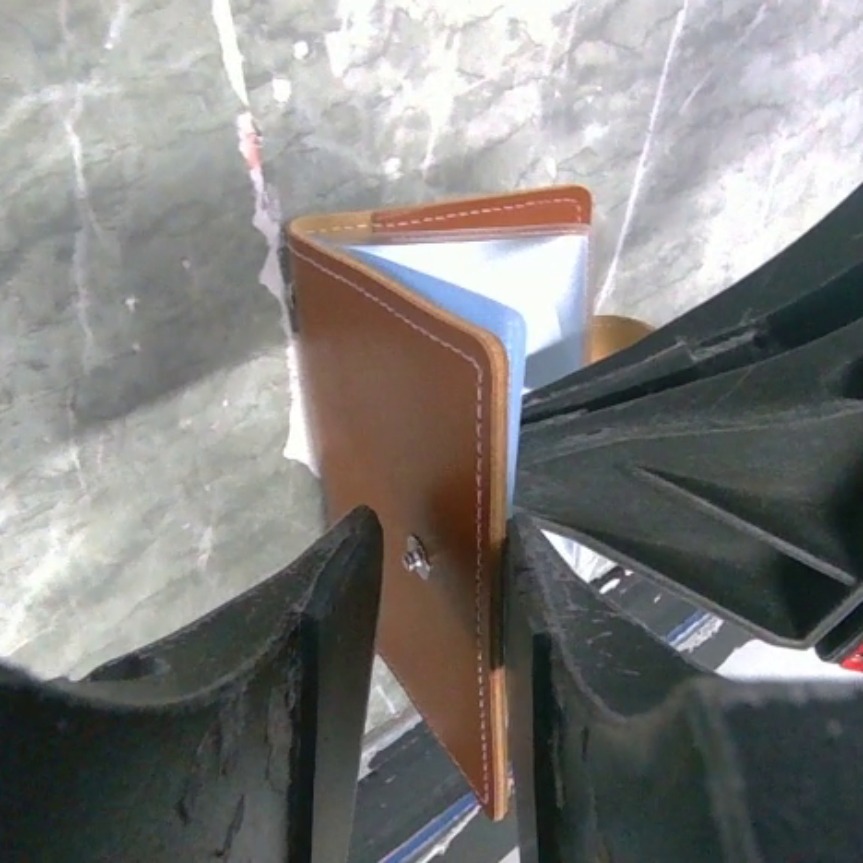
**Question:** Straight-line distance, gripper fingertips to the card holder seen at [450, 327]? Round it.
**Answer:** 4 centimeters

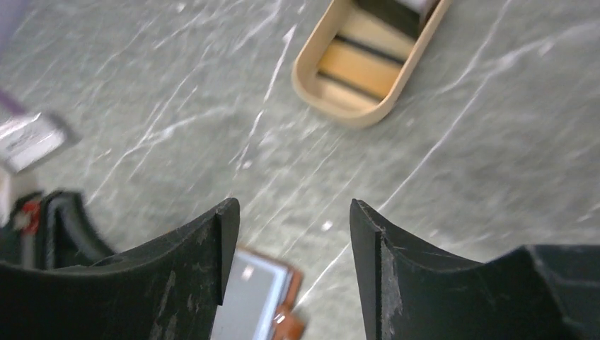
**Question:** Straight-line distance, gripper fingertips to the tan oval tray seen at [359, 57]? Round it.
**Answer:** 23 centimeters

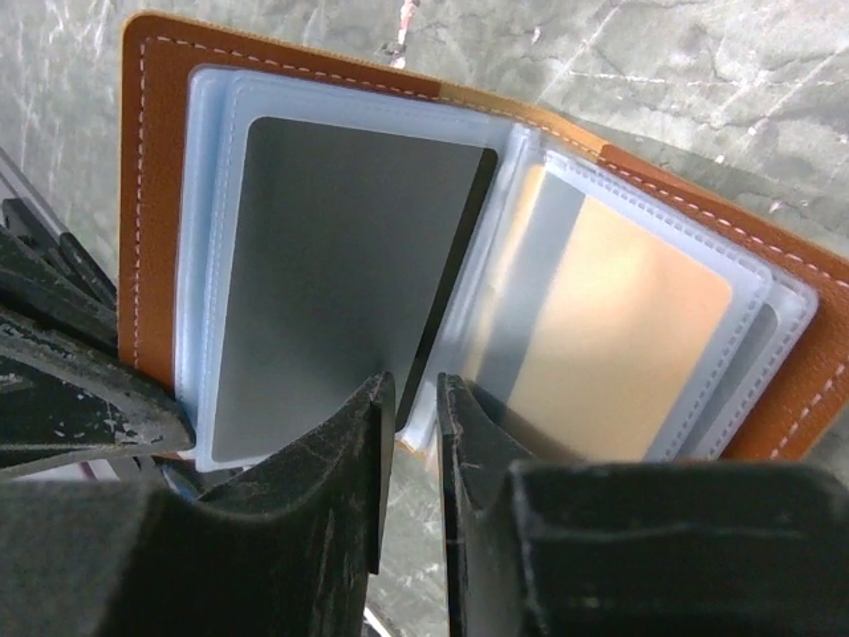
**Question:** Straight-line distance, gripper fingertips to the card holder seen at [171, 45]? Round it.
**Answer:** 9 centimeters

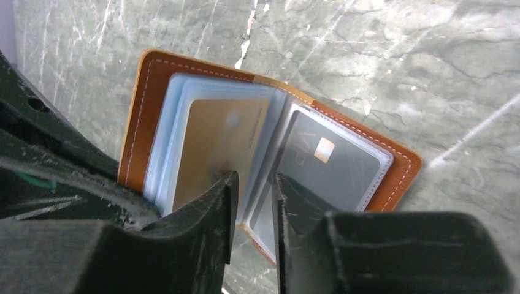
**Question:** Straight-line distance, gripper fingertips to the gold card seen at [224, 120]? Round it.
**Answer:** 4 centimeters

